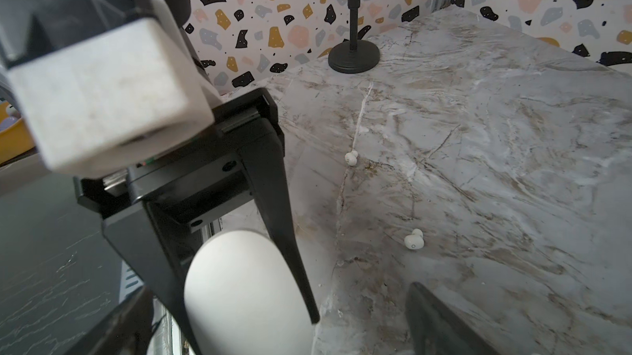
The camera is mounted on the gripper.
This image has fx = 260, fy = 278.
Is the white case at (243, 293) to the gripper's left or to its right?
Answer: Relative to my fingers, the white case at (243, 293) is on my left.
